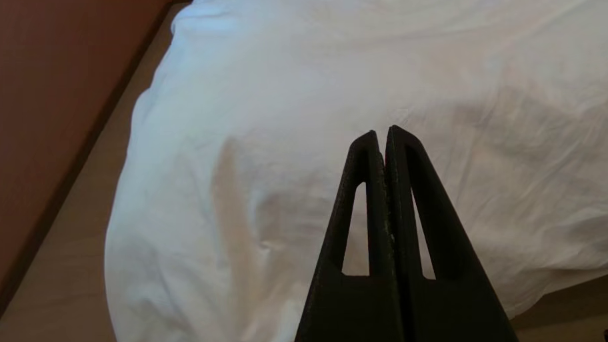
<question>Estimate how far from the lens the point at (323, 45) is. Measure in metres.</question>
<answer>0.46</answer>
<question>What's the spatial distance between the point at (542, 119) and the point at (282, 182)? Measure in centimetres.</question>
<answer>23</answer>
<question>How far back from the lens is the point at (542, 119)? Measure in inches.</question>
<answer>14</answer>
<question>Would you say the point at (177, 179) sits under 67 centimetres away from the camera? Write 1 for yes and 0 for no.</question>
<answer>1</answer>
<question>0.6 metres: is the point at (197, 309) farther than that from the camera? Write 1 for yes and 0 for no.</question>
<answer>0</answer>
